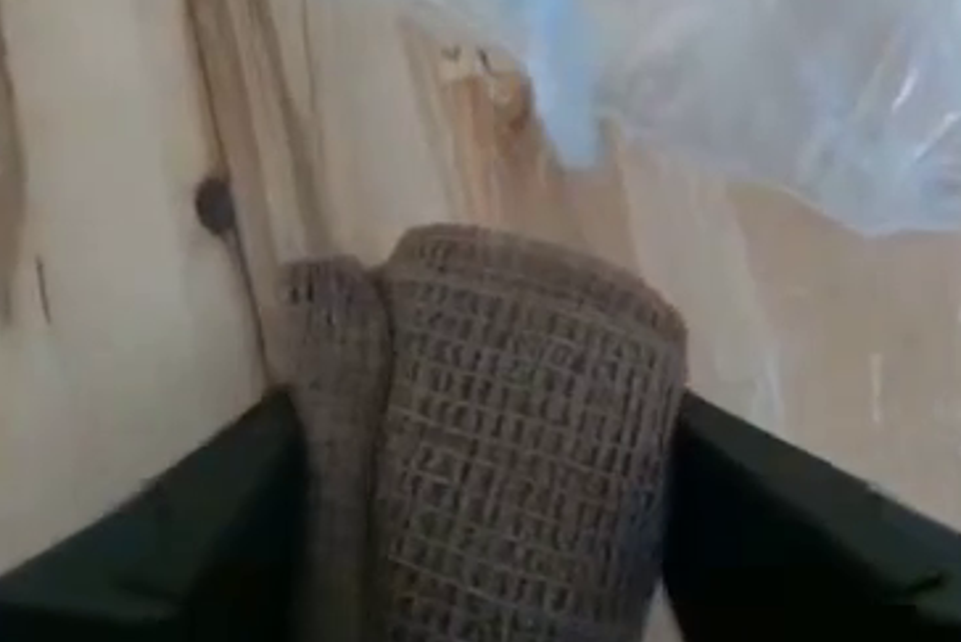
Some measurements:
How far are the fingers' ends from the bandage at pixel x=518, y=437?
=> 2.1 centimetres from the fingertips.
